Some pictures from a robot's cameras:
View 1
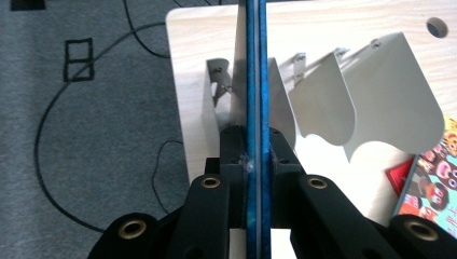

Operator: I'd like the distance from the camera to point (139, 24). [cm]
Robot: 108.3 centimetres.
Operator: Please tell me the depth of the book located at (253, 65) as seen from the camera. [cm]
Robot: 9.2 centimetres.
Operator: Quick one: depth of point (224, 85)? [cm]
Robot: 28.1 centimetres.
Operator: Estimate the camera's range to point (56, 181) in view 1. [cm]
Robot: 89.8 centimetres.
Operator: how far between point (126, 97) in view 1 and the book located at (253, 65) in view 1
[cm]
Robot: 102.1 centimetres.
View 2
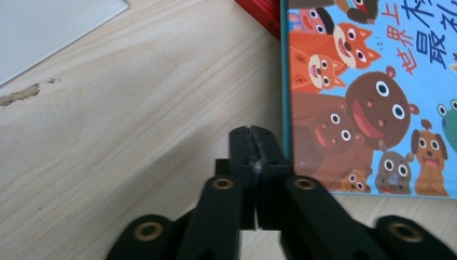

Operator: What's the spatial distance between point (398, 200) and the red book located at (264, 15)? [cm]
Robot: 15.9 centimetres.
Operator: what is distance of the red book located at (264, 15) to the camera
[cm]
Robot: 15.4 centimetres.
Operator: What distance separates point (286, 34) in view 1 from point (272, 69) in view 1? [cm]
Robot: 23.7 centimetres.
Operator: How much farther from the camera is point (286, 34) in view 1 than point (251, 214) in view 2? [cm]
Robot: 35.9 centimetres.
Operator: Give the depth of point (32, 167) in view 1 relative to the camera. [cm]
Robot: 89.9 centimetres.
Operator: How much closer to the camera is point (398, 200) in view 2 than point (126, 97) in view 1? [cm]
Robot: 83.8 centimetres.
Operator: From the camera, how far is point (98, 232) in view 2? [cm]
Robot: 10.8 centimetres.
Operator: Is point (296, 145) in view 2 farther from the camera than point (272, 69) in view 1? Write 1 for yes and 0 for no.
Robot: 0
